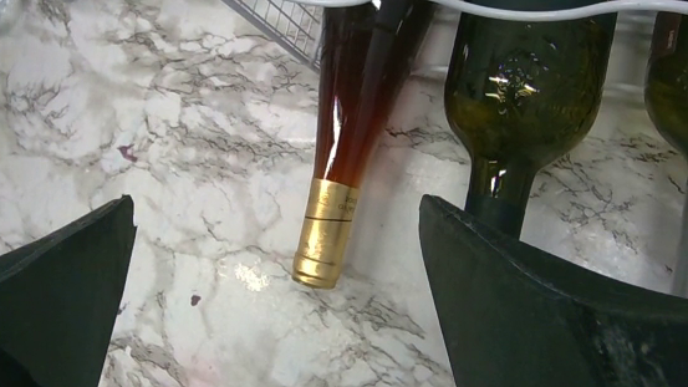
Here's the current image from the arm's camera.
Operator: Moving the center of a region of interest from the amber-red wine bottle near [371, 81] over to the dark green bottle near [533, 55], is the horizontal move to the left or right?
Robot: Right.
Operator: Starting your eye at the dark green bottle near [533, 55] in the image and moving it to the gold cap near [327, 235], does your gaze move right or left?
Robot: Left.
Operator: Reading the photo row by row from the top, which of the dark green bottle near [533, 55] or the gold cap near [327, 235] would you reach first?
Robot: The dark green bottle.
